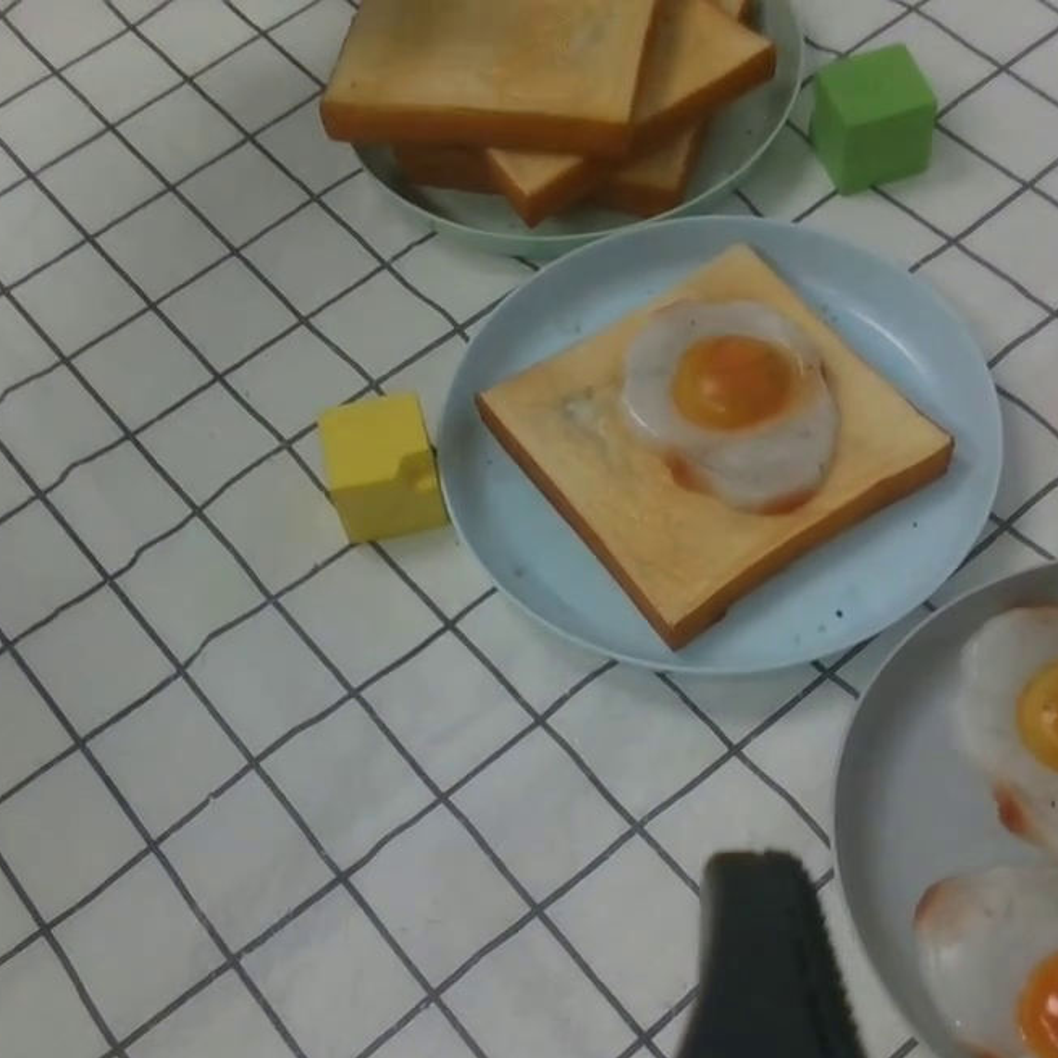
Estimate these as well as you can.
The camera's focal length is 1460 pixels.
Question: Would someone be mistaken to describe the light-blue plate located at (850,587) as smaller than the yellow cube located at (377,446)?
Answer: Yes.

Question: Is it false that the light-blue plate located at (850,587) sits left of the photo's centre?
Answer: Yes.

